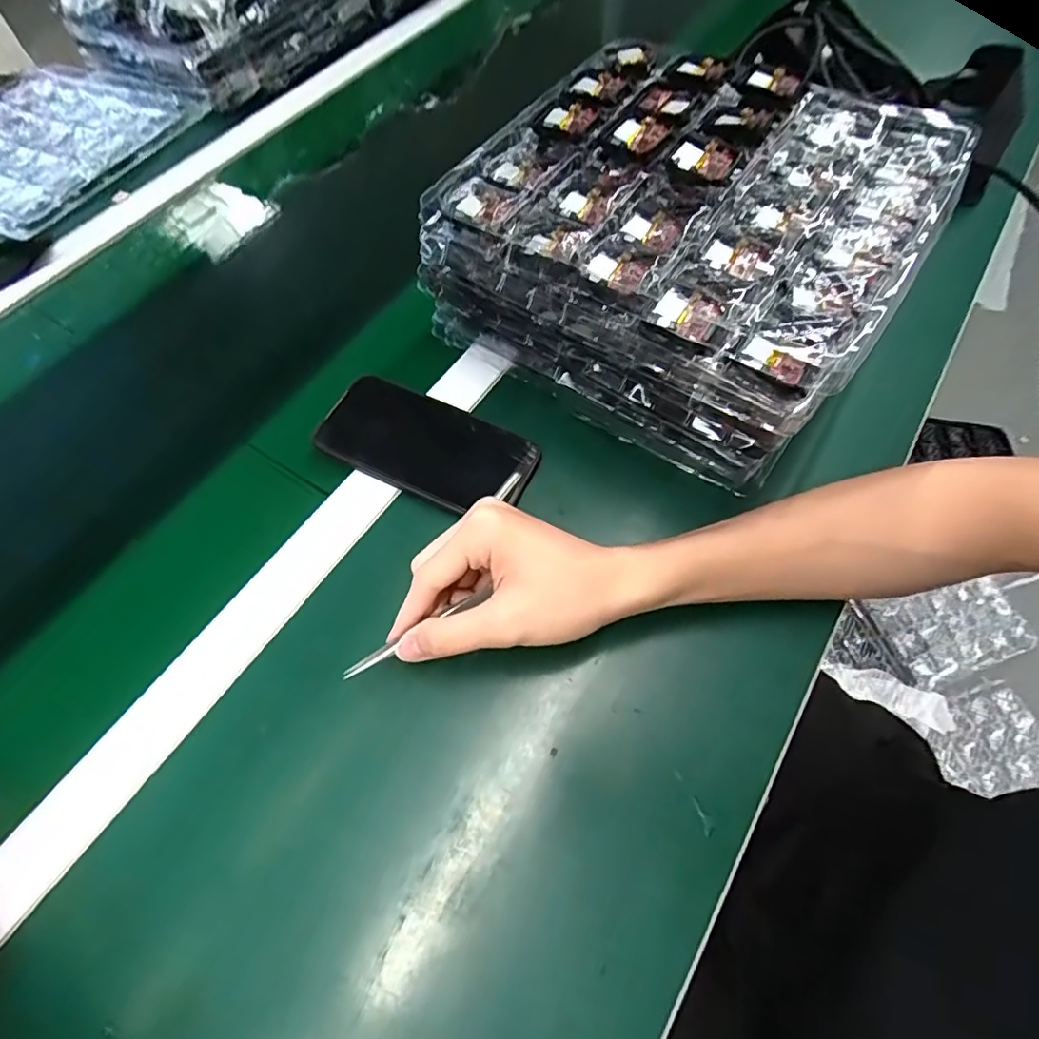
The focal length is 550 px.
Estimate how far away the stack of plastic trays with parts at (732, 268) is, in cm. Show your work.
Edge pixels: (474, 151), (860, 366)
True size ≈ 32.8 cm
Apparent size = √((860 − 474)² + (366 − 151)²) = 442 px
Depth = focal length × true size ÷ apparent size = 550 × 32.8 ÷ 442 = 40.8 cm
